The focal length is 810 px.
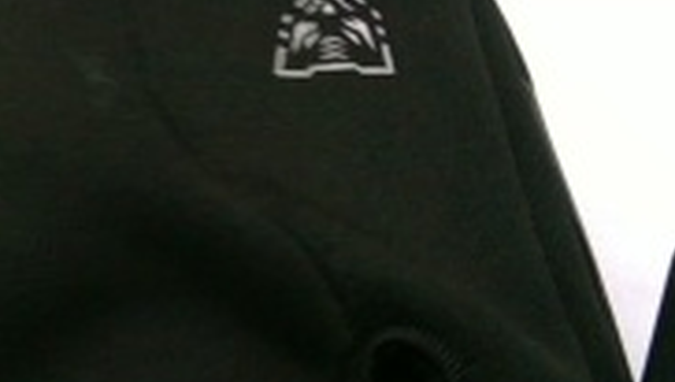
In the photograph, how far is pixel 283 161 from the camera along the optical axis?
10.5cm

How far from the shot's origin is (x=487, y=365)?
96 mm

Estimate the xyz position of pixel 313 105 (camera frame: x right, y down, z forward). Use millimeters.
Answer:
(-4, -11, 110)

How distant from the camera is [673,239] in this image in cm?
14.0

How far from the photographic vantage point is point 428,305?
97 millimetres

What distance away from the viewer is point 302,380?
0.298ft

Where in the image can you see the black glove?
(183, 328)

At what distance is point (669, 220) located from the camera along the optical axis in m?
0.14

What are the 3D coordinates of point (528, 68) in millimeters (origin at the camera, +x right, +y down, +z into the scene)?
(30, -19, 143)

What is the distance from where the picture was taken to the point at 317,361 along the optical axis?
0.303 ft

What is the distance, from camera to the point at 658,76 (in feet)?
0.50
